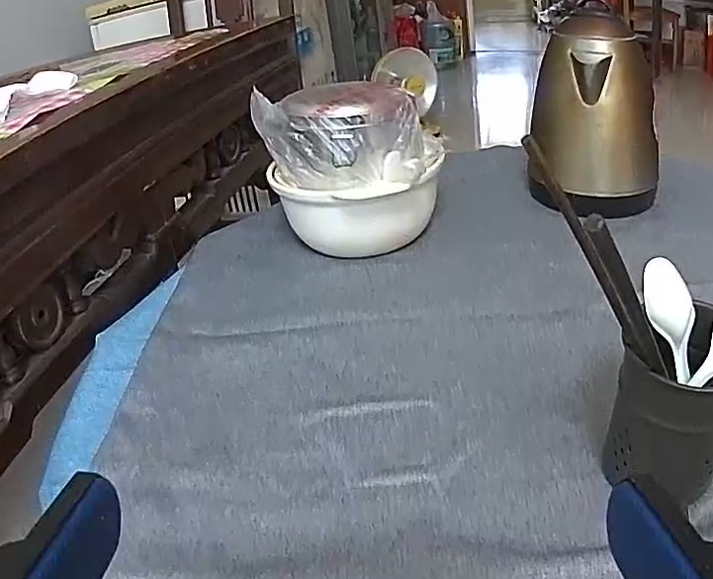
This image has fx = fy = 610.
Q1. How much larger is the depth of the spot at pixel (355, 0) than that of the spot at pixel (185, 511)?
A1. Around 2.527 meters, I think.

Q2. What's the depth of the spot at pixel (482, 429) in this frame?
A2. About 0.394 meters from the camera.

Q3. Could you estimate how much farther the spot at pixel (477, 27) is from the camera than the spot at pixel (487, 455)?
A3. It's 4.076 meters deeper.

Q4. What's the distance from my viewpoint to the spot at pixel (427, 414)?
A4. It's about 0.414 meters away.

